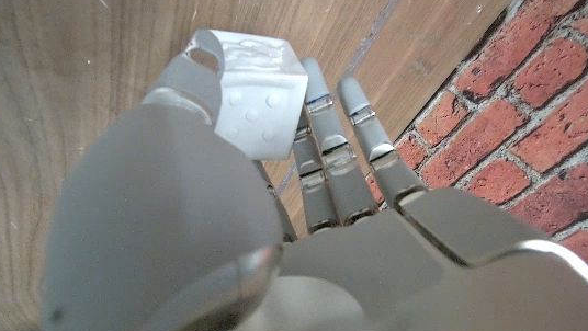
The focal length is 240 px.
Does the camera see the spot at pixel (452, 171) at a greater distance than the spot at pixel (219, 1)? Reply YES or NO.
YES
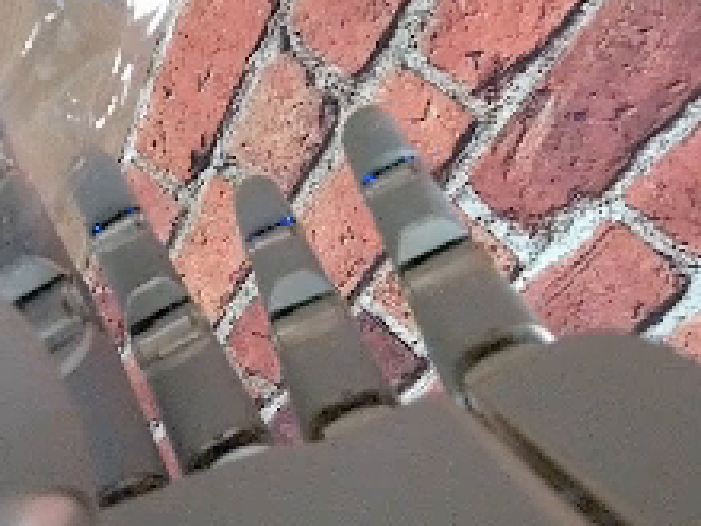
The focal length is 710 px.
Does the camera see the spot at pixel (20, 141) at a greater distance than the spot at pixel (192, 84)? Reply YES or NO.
NO
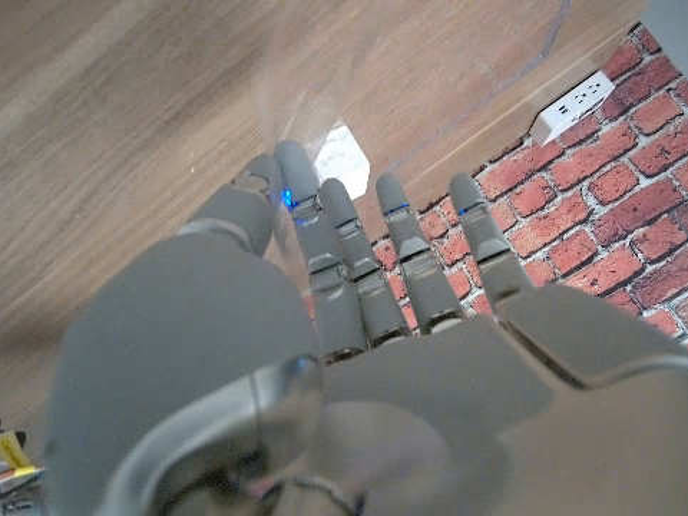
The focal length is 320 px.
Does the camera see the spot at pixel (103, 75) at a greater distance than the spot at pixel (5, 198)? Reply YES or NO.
NO
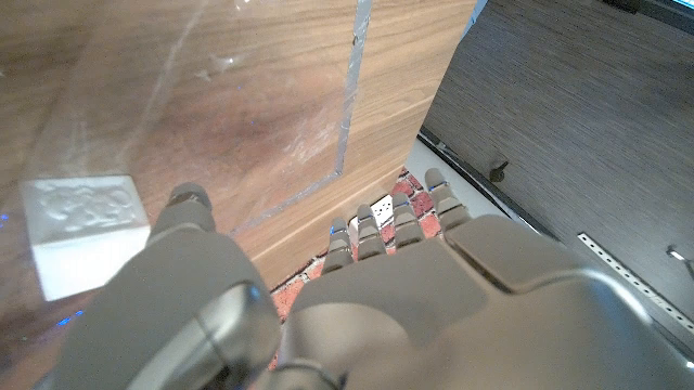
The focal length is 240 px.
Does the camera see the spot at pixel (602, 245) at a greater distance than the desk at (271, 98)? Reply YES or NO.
YES
